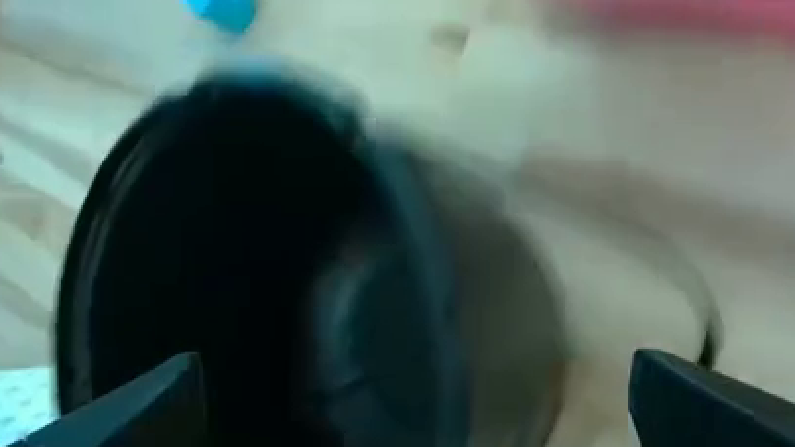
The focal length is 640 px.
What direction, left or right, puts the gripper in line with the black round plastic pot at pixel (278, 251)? left
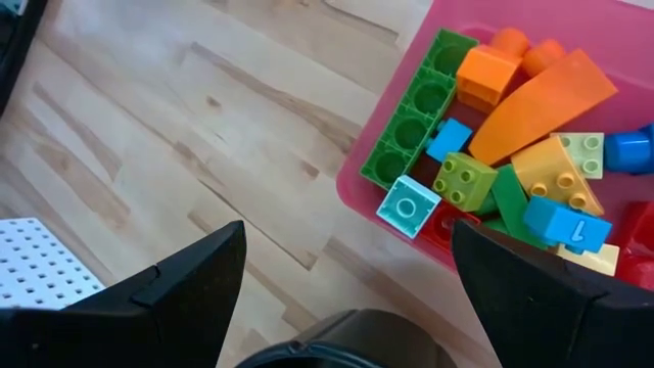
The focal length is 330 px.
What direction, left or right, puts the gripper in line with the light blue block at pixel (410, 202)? right
